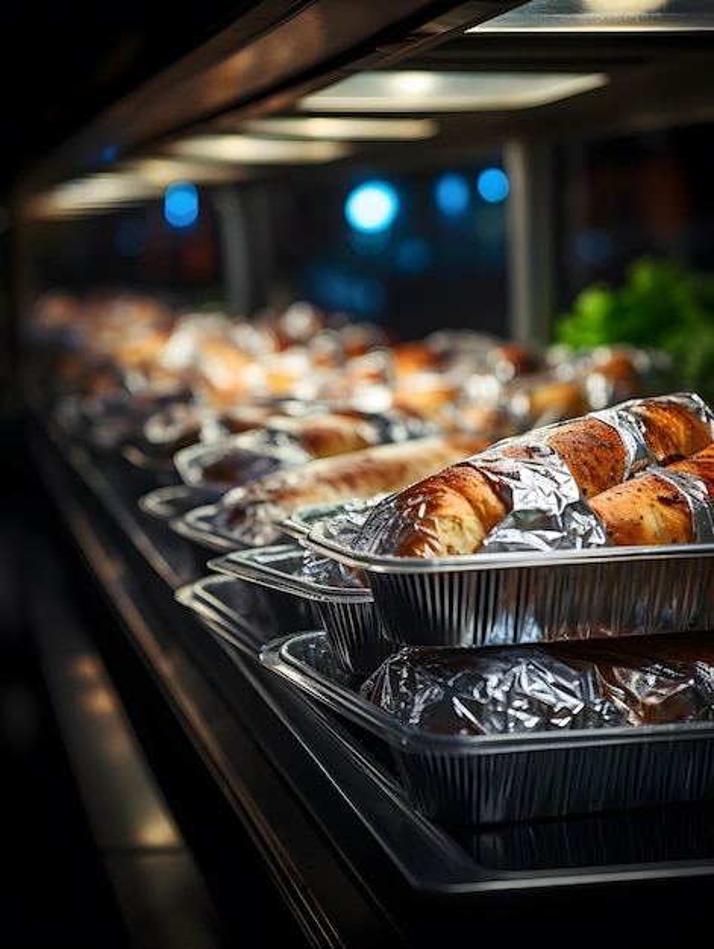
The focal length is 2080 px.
estimated depth of the disposable baking tray at x=319, y=596: 1.25 m.
